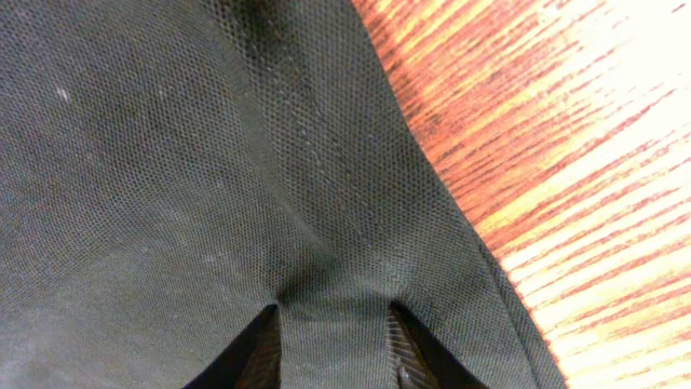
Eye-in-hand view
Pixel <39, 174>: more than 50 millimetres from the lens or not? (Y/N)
Y.
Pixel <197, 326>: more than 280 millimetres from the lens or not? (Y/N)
N.
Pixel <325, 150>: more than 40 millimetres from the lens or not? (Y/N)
Y.
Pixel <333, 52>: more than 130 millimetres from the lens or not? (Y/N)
N.
